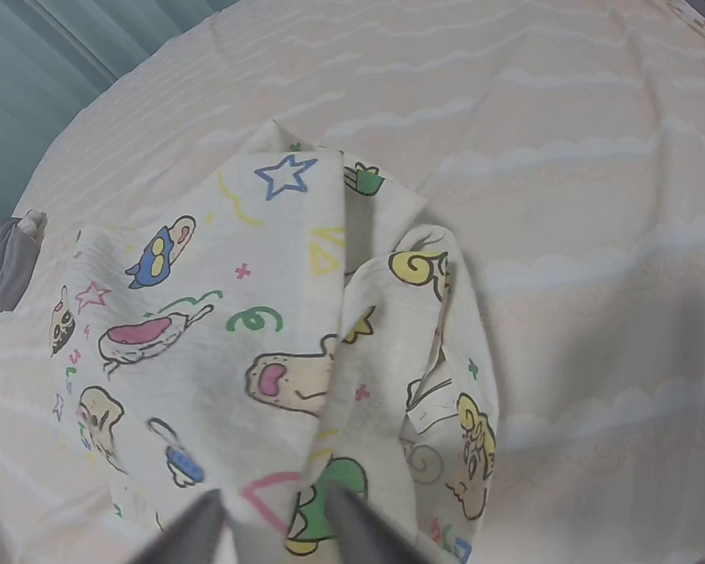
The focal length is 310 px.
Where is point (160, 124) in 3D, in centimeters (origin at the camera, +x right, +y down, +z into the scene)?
(-28.9, -26.8, 41.4)

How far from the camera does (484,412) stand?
10.9 centimetres

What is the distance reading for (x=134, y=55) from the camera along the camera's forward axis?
40.54 inches

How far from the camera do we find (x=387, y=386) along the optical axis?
131 millimetres

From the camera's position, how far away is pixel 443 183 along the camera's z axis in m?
0.195

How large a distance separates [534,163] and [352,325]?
159 mm

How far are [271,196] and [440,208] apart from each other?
10.1 centimetres

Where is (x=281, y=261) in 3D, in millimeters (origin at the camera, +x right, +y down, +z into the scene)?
(-29, -9, 130)

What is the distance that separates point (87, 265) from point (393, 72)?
30.1cm

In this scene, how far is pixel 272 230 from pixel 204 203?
0.127 feet

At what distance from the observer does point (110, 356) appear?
0.106 meters

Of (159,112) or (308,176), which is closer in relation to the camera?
(308,176)

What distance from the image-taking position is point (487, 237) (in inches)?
6.78

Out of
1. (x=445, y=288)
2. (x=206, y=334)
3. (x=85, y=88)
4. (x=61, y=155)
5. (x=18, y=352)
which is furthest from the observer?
(x=85, y=88)

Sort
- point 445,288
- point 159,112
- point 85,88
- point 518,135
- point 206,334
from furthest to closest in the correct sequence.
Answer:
point 85,88, point 159,112, point 518,135, point 445,288, point 206,334

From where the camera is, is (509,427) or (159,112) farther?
(159,112)

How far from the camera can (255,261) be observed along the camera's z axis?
0.133 meters

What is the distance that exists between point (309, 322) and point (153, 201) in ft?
0.944

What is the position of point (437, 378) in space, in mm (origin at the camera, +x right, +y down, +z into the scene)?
(41, 44, 143)

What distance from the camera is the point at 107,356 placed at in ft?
0.348

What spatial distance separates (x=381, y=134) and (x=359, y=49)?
16.8cm

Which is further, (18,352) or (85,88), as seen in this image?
(85,88)

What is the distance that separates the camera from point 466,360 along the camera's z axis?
0.406 feet
